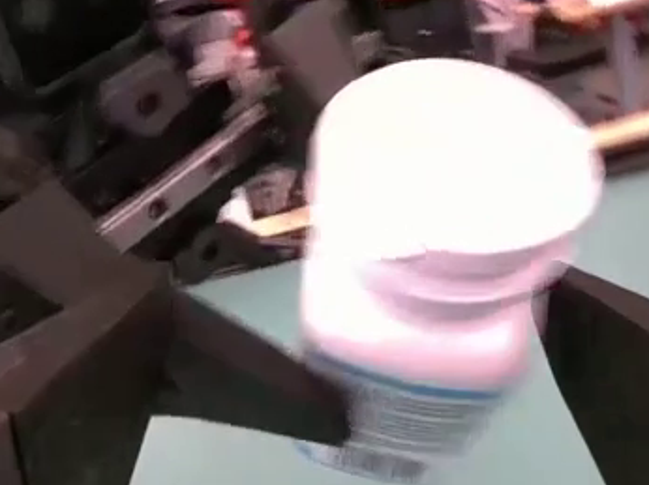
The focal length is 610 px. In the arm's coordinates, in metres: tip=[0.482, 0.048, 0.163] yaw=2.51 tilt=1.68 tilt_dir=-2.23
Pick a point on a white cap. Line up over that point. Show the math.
White cap: pixel (454, 156)
Where the gripper would land: below the picture
Error right in the picture ≈ 0.020 m
Error up in the picture ≈ -0.017 m (measured in the arm's xy plane; from this camera angle, the point appears above the landing spot)
Picture right, in the arm's axes = (cos(yaw), sin(yaw)) = (cos(2.51), sin(2.51)) = (-0.807, 0.590)
Picture up, in the arm's axes = (-sin(yaw), cos(yaw)) = (-0.590, -0.807)
Move = error right · picture right + error up · picture up = 0.020 · (-0.807, 0.590) + (-0.017) · (-0.590, -0.807) = (-0.006, 0.026) m
New position = tip + move = (0.482, 0.048) + (-0.006, 0.026) = (0.476, 0.074) m
Distance to move = √((-0.006)² + 0.026²) = 0.027 m
Lined up before moving (within 0.02 m)? 0.027 ≥ 0.02, so no
